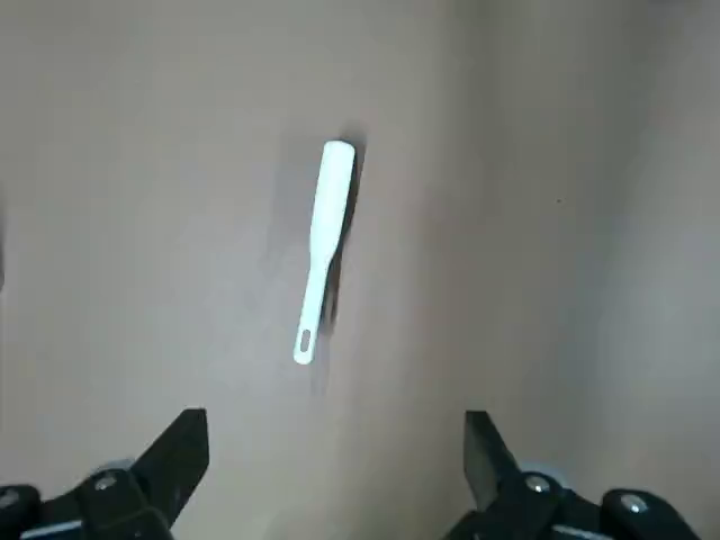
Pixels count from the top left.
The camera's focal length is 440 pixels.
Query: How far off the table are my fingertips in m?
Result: 0.443
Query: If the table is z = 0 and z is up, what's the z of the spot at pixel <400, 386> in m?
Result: 0.000
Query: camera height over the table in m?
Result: 0.591
